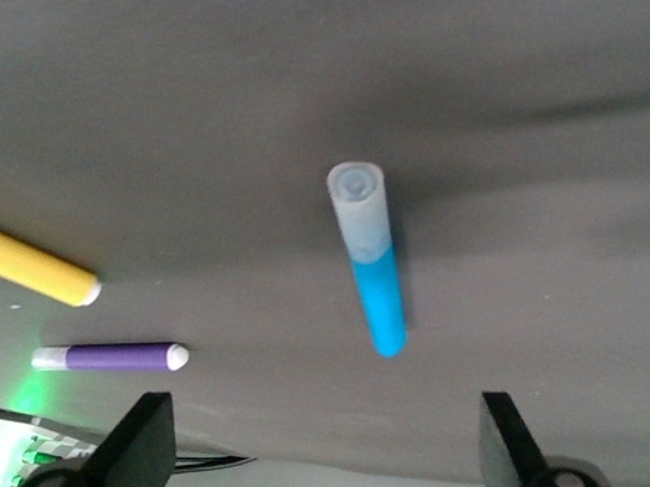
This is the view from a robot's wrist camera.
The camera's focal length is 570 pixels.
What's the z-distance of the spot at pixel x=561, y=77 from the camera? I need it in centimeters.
11.8
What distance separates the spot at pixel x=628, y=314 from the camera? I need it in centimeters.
21.9
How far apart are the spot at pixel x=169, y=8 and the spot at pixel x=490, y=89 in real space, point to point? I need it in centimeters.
7.1
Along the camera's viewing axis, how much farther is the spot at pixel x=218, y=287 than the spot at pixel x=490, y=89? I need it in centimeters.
12.9
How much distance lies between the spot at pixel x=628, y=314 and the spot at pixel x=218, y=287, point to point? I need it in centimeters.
17.0
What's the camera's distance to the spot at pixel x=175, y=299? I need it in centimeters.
27.5
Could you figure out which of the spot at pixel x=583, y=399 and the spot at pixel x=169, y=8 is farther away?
spot at pixel x=583, y=399
